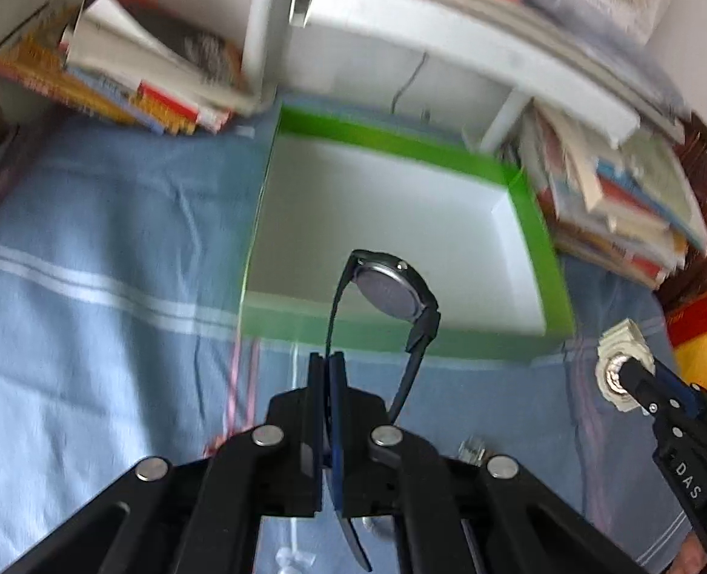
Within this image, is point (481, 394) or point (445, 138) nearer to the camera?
point (481, 394)

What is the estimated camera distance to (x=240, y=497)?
2.32 inches

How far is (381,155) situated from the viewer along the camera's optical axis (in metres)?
0.372

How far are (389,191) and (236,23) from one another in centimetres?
30.0

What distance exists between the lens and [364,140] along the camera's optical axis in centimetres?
35.3

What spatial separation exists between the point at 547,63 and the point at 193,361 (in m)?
0.317

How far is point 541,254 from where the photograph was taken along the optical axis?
0.345 meters

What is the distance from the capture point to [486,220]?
0.429 meters

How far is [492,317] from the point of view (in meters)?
0.359

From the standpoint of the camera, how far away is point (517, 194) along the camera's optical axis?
393 millimetres

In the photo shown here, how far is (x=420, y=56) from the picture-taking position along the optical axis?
44.4 cm

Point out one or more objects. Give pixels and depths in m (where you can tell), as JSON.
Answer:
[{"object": "black watch", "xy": [387, 292], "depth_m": 0.145}, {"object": "green box", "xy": [402, 235], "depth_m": 0.377}, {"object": "cream watch", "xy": [620, 368]}]

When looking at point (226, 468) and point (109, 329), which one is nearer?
point (226, 468)

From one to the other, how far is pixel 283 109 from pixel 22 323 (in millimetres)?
308

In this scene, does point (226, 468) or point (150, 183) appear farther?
point (150, 183)

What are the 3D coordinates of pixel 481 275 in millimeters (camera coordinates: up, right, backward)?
(11, 137, -383)

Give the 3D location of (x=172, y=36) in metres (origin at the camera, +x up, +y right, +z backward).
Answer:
(0.278, -0.196, -0.309)

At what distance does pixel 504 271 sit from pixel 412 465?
36.6 cm
